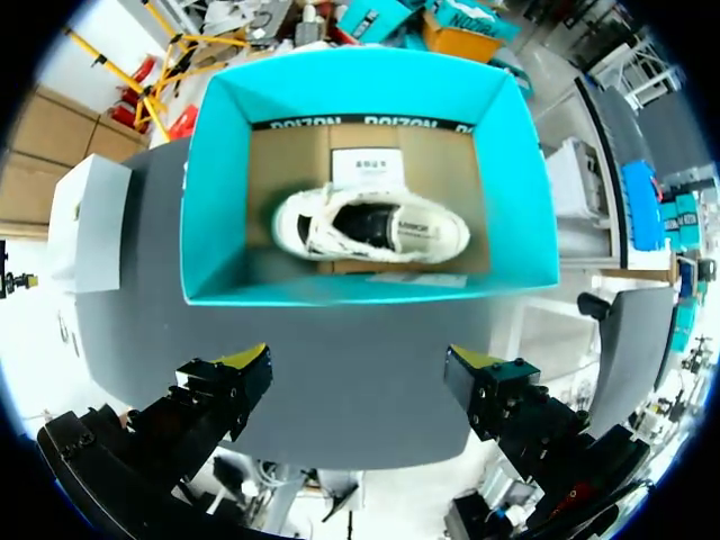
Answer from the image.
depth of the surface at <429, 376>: 351 millimetres
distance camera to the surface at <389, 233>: 281 millimetres
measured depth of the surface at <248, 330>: 348 millimetres
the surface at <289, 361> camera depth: 349 millimetres
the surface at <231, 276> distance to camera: 289 millimetres
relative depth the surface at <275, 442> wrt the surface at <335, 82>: 105 millimetres
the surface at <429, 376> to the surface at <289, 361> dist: 228 millimetres
